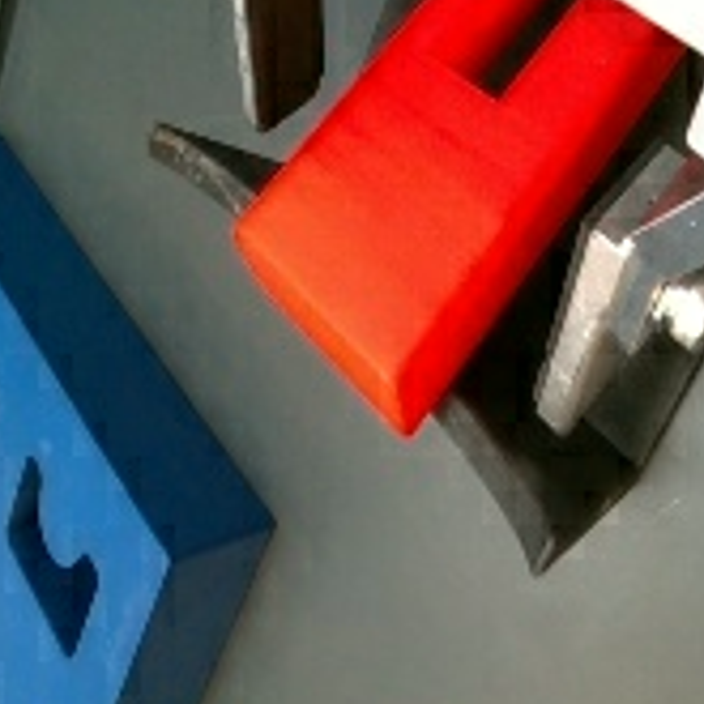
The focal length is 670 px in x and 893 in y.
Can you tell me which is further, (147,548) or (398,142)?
(147,548)

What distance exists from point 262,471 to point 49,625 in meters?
0.09

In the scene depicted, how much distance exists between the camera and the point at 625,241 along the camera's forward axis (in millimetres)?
105

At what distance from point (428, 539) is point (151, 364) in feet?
0.42

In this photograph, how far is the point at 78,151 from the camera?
30.8 centimetres

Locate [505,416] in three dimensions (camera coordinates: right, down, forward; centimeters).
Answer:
(3.3, 1.0, 14.3)

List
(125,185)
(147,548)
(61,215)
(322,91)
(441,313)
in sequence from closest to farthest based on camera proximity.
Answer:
(441,313)
(147,548)
(322,91)
(125,185)
(61,215)

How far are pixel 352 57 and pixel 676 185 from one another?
141mm

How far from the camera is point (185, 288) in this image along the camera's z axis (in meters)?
0.27

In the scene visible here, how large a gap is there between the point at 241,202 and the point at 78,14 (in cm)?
19.2

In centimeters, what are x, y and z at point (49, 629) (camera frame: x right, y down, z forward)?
(-10.8, 7.4, 23.9)

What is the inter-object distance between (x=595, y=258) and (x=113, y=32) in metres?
0.25

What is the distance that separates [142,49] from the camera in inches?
11.14

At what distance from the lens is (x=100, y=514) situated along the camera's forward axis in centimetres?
22.1

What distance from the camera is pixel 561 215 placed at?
0.14 metres

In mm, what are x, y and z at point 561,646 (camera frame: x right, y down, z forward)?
(59, 62, 186)

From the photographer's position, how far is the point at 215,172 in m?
0.17

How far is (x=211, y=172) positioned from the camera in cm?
16.7

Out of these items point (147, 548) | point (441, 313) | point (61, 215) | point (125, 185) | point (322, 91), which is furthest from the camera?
point (61, 215)

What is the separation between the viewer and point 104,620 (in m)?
0.22

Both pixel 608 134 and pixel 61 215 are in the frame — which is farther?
pixel 61 215

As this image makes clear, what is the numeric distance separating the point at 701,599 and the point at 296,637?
13.5cm

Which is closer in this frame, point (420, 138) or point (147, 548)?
point (420, 138)
